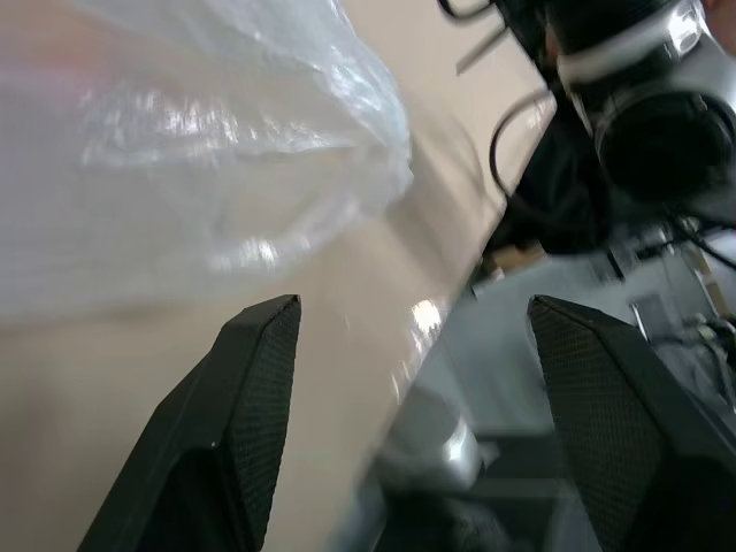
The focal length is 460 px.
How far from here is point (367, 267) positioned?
8.25 inches

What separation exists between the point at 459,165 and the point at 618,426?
28.7 cm

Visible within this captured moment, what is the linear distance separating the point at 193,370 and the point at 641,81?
24.6 centimetres

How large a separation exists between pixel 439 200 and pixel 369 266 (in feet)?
0.329

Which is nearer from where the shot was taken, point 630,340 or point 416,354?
point 630,340

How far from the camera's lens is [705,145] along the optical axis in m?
0.213

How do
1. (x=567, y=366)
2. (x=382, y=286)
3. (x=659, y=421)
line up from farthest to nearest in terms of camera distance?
1. (x=382, y=286)
2. (x=567, y=366)
3. (x=659, y=421)

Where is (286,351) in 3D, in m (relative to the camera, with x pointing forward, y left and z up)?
(0.091, 0.017, -0.015)

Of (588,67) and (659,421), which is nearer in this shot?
(659,421)

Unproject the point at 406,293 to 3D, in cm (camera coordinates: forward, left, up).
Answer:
(22.6, -1.8, -0.9)

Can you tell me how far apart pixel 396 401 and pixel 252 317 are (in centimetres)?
12.6

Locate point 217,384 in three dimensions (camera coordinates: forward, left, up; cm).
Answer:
(6.6, 2.2, -1.6)

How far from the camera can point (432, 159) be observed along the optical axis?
0.304 m

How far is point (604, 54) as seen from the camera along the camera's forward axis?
22.6cm

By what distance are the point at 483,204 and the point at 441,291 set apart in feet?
0.381

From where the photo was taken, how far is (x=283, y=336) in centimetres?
8.8

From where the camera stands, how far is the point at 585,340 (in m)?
0.079

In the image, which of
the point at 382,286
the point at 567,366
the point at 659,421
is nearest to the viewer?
the point at 659,421

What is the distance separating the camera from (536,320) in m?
0.102

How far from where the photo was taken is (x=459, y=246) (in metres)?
0.287

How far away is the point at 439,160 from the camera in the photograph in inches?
12.28

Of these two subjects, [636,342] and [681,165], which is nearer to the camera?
[636,342]

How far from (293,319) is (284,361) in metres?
0.012
